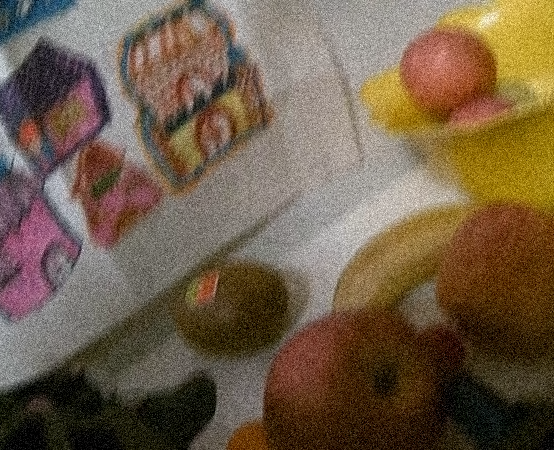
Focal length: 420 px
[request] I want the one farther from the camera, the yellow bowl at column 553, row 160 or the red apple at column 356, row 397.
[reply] the yellow bowl
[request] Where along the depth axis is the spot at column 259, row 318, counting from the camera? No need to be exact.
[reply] 0.21 meters
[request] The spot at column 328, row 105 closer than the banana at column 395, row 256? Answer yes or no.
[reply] no
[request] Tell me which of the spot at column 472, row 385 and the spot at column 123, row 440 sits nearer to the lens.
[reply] the spot at column 123, row 440
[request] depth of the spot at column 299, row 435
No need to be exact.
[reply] 0.10 meters
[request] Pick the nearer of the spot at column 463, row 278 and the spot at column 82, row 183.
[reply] the spot at column 463, row 278
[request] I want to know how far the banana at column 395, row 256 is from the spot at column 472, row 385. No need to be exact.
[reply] 0.11 meters
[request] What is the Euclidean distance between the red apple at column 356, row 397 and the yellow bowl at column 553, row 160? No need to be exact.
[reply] 0.14 meters
